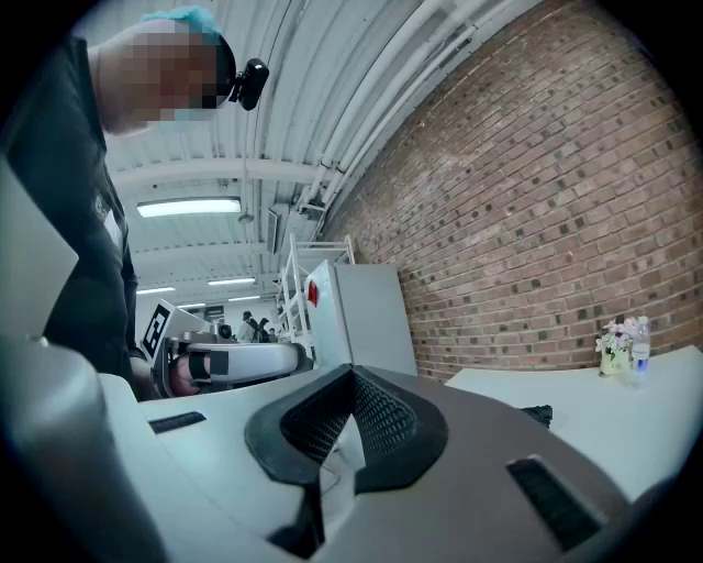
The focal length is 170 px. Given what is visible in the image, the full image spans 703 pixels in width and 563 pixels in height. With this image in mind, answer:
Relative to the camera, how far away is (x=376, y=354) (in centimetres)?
90.9

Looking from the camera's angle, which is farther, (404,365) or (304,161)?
(304,161)

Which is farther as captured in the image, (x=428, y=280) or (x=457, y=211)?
(x=428, y=280)

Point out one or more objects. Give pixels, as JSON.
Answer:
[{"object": "umbrella", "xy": [538, 416]}]

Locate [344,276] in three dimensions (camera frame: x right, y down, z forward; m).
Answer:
(-0.038, -0.033, 0.929)

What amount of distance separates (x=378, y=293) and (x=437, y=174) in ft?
2.748

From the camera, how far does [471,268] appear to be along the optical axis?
2.490 ft

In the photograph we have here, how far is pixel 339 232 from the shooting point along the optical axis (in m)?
2.024

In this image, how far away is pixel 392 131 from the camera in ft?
3.508

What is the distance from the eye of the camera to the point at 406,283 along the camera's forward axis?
1171 mm

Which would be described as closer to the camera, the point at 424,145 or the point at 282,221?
the point at 424,145

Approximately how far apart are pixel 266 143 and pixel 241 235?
68.56 inches

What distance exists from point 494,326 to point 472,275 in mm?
283

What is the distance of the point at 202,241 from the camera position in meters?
2.268

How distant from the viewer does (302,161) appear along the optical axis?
1.557 m

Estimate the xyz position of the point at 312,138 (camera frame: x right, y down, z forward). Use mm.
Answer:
(-382, -1430, 1314)

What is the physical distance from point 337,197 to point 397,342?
1.863 meters

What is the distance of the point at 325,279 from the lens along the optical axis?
0.908 meters
